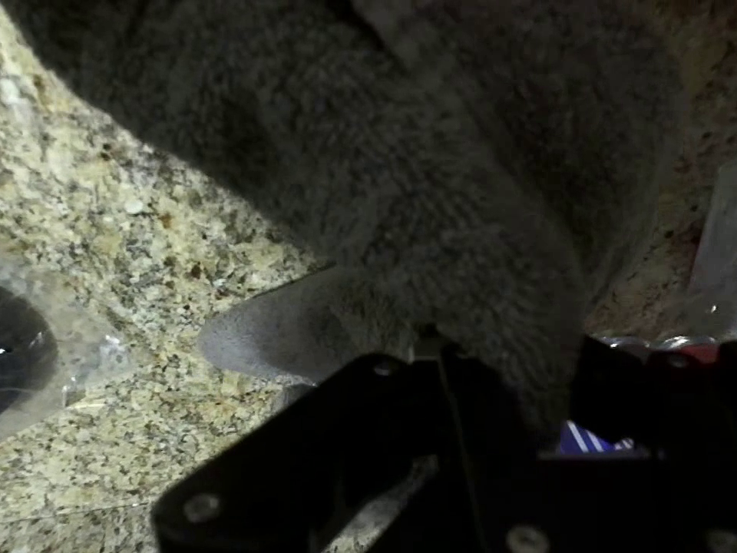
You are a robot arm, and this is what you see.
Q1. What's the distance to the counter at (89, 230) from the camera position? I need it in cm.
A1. 31.5 cm.

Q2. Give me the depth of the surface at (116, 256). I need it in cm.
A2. 32.8 cm.

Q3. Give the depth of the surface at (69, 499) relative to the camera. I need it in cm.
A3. 45.5 cm.

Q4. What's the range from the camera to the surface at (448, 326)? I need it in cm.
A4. 13.2 cm.

